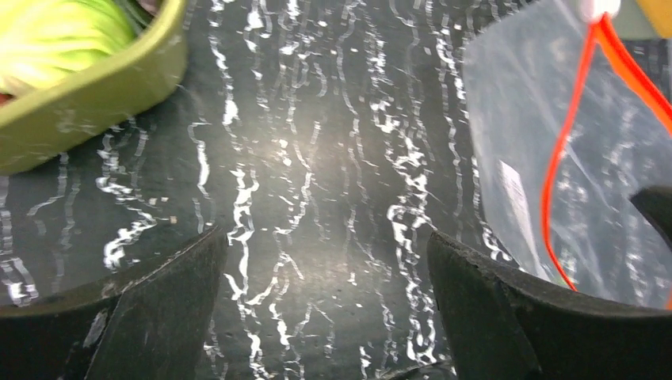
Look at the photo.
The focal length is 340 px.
In this image, the olive-green plastic tub near (52,119) sits on the gripper's left.
The round green cabbage near (59,33) lies to the gripper's left.
For the fingertips to be even with the olive-green plastic tub near (52,119), the arm must advance 10.0 cm.
